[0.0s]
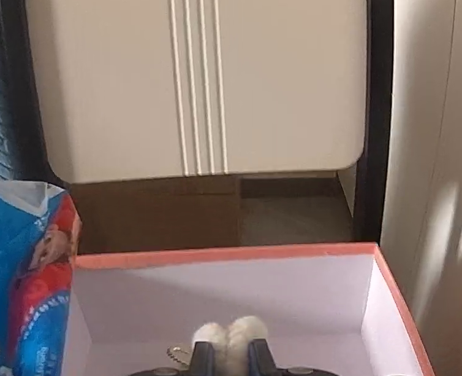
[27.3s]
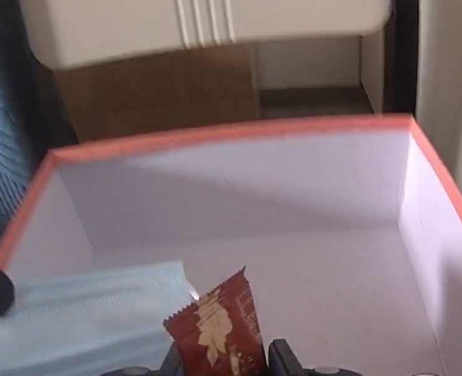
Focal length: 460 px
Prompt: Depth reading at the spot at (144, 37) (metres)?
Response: 0.349 meters

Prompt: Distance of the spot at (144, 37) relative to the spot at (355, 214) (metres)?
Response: 0.237 meters

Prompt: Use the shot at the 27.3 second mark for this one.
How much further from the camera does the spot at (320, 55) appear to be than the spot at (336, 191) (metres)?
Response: 0.897 meters

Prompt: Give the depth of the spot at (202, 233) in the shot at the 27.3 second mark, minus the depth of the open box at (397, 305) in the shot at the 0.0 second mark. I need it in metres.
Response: 0.075 meters

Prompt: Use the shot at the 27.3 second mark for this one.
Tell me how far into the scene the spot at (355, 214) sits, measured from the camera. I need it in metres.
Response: 0.402 meters

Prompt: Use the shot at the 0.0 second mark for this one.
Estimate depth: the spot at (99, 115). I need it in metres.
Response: 0.393 meters

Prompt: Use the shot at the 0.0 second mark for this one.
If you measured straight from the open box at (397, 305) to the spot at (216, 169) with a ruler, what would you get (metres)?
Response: 0.197 meters

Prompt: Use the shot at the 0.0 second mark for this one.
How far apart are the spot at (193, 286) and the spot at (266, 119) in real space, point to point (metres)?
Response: 0.169 meters

